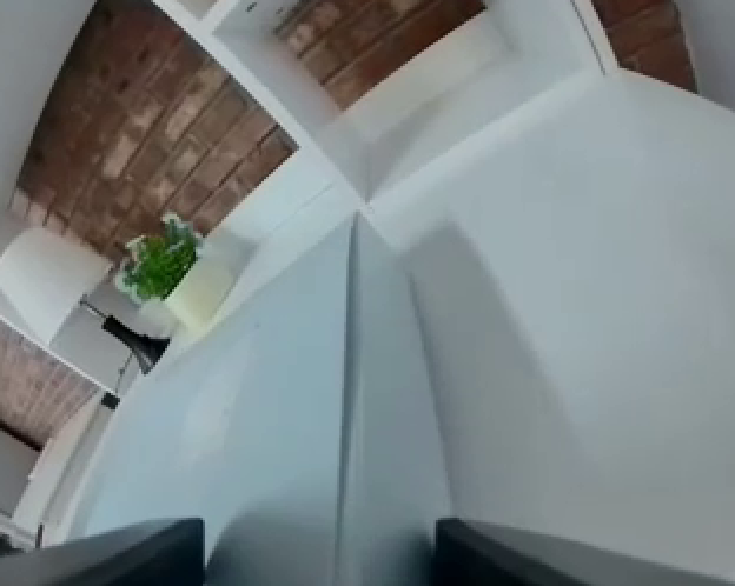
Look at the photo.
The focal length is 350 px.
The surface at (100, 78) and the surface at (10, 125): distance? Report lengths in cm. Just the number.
19.0
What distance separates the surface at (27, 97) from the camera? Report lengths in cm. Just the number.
42.2
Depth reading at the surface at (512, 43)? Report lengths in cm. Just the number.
44.1
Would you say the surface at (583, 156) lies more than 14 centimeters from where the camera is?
Yes
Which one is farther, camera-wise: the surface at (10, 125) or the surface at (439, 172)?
surface at (10, 125)
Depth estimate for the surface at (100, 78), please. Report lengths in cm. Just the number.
52.9
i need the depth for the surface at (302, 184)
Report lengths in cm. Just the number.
60.9
